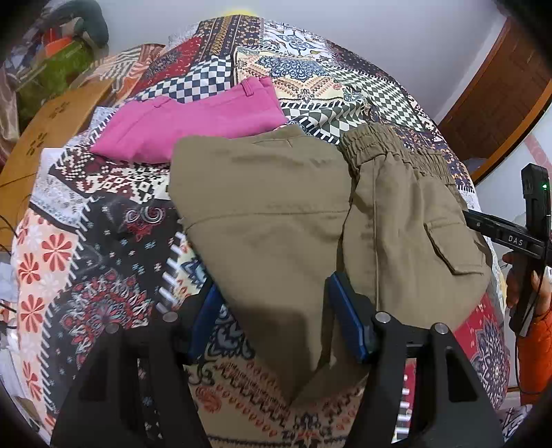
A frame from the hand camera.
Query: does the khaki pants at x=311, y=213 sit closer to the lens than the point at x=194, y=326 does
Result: No.
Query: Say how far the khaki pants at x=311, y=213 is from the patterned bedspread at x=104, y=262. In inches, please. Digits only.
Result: 7.2
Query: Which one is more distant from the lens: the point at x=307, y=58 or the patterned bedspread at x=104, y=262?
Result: point at x=307, y=58
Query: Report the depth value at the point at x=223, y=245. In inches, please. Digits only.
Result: 4.1
